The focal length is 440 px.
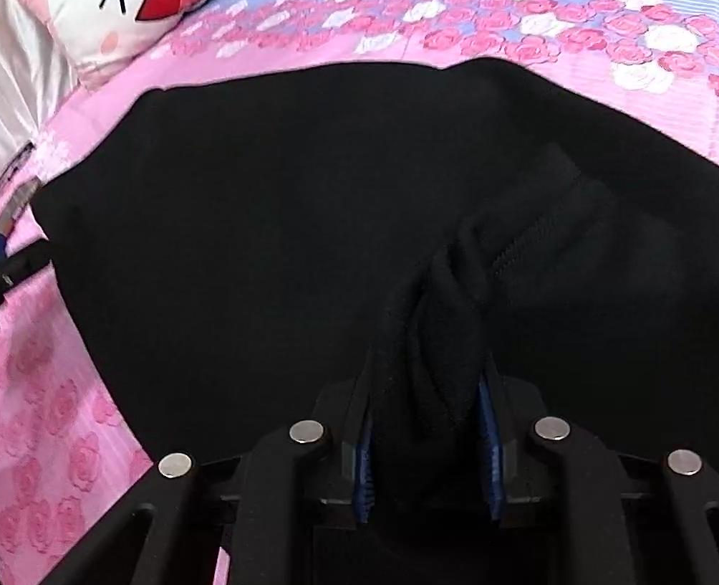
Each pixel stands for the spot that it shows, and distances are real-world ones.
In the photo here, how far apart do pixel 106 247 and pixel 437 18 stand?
285 mm

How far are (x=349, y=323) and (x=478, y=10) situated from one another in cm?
25.7

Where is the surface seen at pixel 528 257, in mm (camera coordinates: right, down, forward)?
(57, -11, 143)

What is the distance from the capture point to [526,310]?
0.14 metres

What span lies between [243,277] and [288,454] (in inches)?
5.03

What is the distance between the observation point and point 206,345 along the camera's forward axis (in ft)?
0.61

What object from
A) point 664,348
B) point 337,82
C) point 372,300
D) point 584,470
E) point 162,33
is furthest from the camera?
point 162,33

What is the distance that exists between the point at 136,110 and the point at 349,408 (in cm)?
36.7

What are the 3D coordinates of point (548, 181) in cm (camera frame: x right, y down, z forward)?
(7.0, -4.1, 15.2)

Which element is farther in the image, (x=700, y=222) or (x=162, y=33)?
(x=162, y=33)

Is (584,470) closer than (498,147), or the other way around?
(584,470)

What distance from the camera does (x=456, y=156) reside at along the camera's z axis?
17.5 cm

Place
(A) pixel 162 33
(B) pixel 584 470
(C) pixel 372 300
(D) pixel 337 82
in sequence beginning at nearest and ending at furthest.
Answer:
(B) pixel 584 470, (C) pixel 372 300, (D) pixel 337 82, (A) pixel 162 33

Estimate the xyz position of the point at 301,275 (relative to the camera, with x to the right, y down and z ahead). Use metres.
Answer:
(-0.024, -0.007, 0.181)

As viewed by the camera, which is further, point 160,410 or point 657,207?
point 160,410

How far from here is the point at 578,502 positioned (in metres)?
0.06

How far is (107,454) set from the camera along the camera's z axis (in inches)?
7.09

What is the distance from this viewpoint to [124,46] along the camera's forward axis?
53.2 centimetres

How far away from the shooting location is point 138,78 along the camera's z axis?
1.576 feet

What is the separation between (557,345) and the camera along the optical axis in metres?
0.13

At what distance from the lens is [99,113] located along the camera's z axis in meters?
0.47

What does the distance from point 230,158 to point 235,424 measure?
0.510 feet

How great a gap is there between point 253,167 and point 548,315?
0.564 ft
